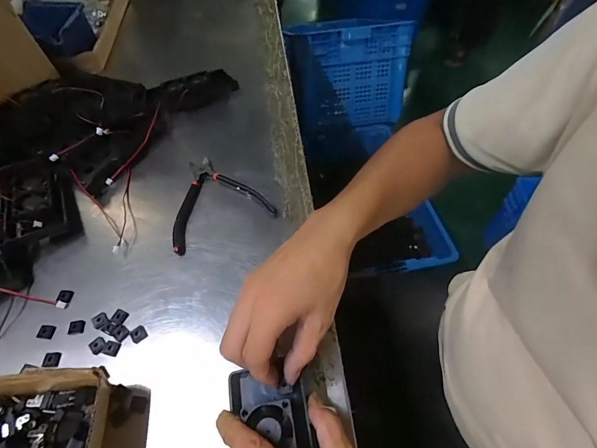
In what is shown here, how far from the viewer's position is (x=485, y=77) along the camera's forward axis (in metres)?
2.098

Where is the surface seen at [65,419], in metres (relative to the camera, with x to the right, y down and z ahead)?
(-0.195, 0.164, 0.273)

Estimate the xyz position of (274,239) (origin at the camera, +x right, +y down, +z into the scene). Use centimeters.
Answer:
(-2.8, 1.8, 38.4)

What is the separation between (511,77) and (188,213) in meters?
0.380

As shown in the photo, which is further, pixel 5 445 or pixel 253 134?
pixel 253 134

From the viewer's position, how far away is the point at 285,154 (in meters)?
0.472

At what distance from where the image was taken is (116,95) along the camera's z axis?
1.640 ft

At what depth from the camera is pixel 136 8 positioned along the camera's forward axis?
836 mm

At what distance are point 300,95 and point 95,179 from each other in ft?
2.811

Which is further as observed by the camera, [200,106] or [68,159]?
[200,106]

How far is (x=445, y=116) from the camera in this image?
355 millimetres

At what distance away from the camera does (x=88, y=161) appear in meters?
0.454

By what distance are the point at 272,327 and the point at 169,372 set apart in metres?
0.157

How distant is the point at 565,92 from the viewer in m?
0.259

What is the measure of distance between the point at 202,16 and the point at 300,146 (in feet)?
1.771

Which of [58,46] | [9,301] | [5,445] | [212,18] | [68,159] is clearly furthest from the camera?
[212,18]

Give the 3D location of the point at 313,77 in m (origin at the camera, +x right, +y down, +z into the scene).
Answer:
(0.051, -0.507, 1.128)

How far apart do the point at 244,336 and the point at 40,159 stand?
422 mm

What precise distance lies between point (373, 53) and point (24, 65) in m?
0.922

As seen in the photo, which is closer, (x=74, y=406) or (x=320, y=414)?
(x=320, y=414)

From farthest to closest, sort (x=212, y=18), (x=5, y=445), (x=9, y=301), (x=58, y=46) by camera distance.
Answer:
(x=212, y=18) → (x=58, y=46) → (x=9, y=301) → (x=5, y=445)

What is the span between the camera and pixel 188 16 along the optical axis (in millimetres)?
798

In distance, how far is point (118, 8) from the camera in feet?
2.672
